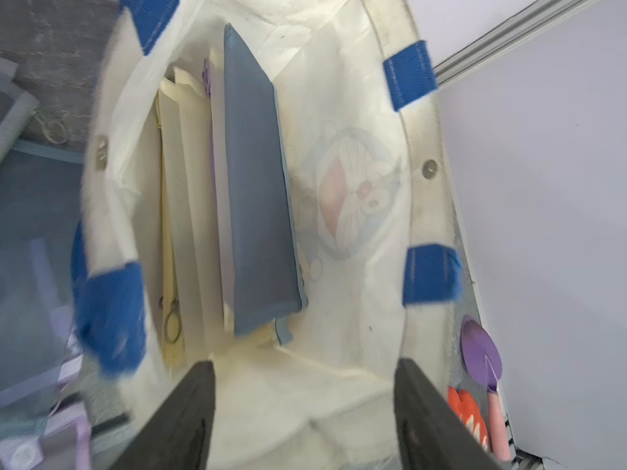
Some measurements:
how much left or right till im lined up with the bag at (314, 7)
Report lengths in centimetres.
1.3 centimetres right.
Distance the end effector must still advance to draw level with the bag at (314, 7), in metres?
0.227 metres.
